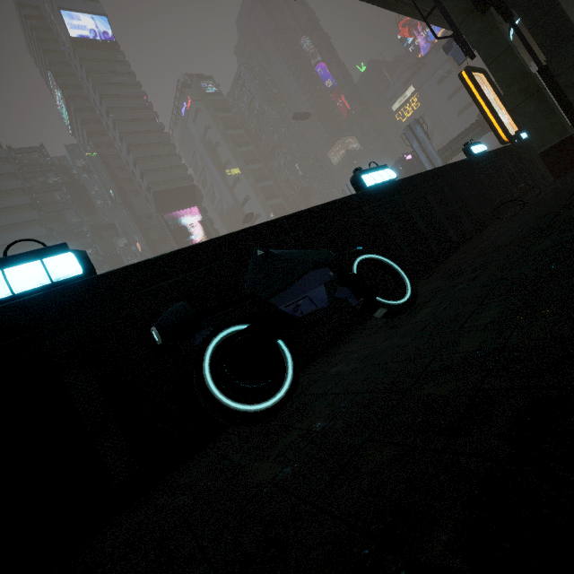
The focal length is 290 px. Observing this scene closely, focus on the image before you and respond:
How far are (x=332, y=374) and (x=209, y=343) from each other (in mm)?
1212

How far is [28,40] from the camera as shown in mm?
67438

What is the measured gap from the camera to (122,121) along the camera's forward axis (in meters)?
58.3

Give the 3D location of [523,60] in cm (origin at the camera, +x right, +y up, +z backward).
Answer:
(802, 768, -973)

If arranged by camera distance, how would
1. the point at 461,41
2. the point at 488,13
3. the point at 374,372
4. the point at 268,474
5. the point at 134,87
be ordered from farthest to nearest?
the point at 134,87, the point at 461,41, the point at 488,13, the point at 374,372, the point at 268,474

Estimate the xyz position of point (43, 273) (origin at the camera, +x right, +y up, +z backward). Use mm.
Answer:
(-2230, 127, -2629)

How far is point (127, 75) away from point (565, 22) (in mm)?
78844

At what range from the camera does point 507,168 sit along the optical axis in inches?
376

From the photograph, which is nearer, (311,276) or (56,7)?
(311,276)

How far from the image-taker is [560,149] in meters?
9.55

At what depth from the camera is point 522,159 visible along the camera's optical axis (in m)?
10.7

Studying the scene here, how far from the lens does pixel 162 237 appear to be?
199 ft

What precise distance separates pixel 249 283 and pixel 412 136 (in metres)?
48.5

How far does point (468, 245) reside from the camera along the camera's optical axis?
629cm

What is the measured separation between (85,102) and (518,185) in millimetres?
81939

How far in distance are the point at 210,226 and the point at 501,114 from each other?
56.5 m

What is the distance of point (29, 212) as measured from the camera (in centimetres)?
4669

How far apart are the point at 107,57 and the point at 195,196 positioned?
3455 cm

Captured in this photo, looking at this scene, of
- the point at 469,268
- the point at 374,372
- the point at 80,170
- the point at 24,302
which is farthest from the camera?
the point at 80,170

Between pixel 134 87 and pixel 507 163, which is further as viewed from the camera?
pixel 134 87

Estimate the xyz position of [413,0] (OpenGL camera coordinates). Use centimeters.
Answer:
(495, 1117, -1119)

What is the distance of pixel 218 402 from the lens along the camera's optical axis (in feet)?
7.34

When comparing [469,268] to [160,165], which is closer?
[469,268]
